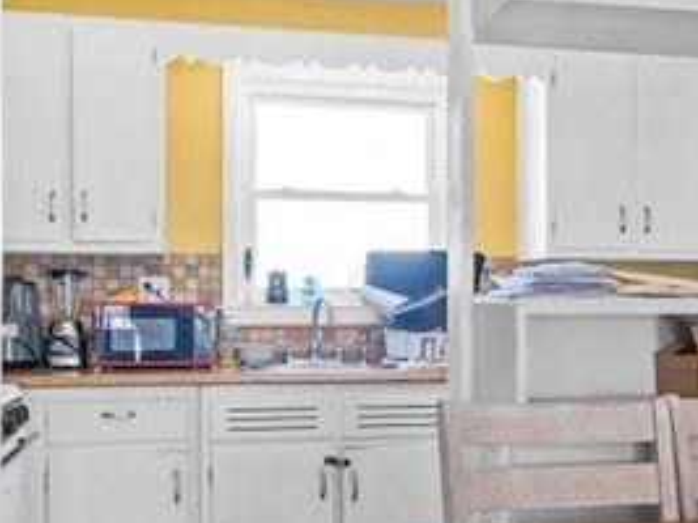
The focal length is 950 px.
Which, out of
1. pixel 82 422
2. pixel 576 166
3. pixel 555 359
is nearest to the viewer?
pixel 555 359

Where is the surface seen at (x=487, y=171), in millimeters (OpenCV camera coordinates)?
(614, -392, 4226)

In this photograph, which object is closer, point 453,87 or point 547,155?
point 453,87

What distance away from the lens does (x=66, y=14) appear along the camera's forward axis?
3.93 meters

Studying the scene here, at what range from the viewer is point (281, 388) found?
326cm

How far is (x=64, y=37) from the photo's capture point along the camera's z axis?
12.1 feet

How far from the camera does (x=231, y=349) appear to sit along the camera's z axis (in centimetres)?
391

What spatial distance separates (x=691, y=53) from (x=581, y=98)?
1.51m

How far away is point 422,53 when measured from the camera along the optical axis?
13.4ft

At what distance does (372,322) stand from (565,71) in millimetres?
1302

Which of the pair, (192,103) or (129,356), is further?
(192,103)

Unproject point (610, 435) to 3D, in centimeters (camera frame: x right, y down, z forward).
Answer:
(47, 31, 169)

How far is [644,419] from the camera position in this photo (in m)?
1.71

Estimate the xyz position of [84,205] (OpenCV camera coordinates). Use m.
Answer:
(-1.00, -0.21, 3.66)

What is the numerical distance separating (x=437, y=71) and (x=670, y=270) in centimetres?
139

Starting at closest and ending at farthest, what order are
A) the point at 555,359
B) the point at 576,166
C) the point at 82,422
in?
1. the point at 555,359
2. the point at 82,422
3. the point at 576,166

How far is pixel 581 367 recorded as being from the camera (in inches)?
79.2

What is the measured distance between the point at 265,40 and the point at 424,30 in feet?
2.44

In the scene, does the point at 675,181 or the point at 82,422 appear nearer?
the point at 82,422

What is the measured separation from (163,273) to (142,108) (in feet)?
2.21

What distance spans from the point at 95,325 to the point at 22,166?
66 centimetres

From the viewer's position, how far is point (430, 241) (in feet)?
13.8

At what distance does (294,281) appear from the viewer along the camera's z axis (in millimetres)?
4083
